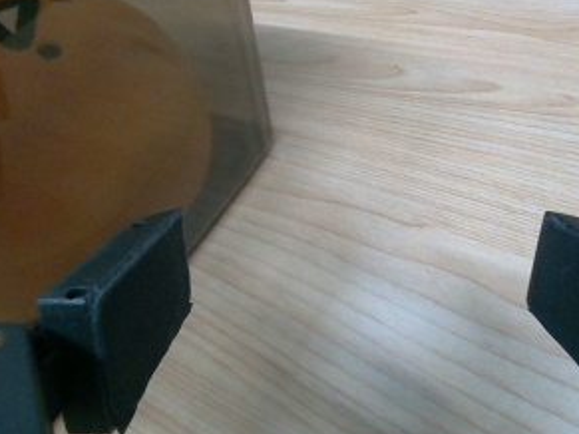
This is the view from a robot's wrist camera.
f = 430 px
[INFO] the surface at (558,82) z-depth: 20.0 cm
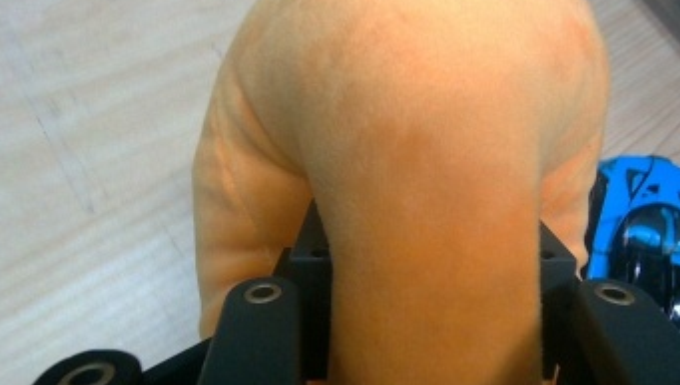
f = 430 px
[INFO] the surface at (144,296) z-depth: 19.1 cm
